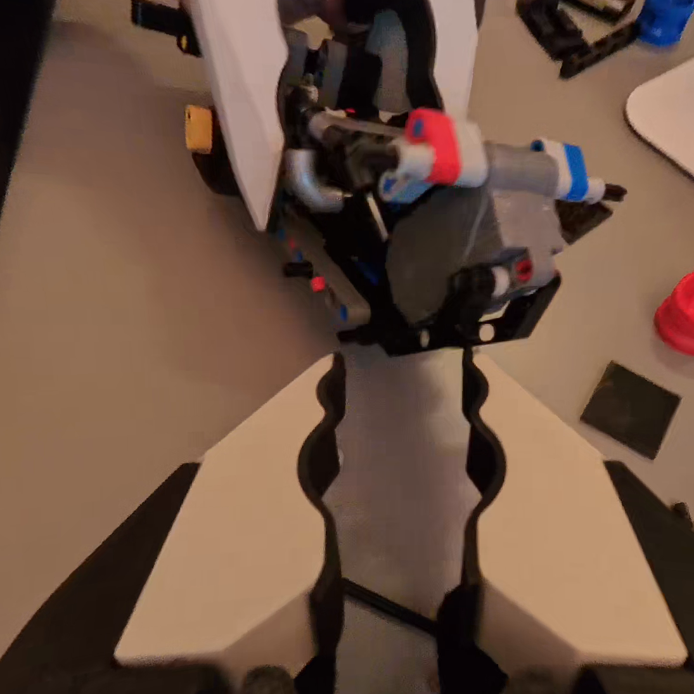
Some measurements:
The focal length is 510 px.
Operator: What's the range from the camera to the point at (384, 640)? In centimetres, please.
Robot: Maybe 15.7 centimetres.
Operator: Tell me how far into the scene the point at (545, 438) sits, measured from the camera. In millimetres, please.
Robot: Depth: 93 millimetres.
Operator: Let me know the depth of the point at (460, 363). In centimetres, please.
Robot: Estimated at 21.2 centimetres.
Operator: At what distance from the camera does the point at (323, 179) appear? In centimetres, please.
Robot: Depth: 15.5 centimetres.
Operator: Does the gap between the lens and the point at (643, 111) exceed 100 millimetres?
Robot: yes
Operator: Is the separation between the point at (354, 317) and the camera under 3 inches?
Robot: no
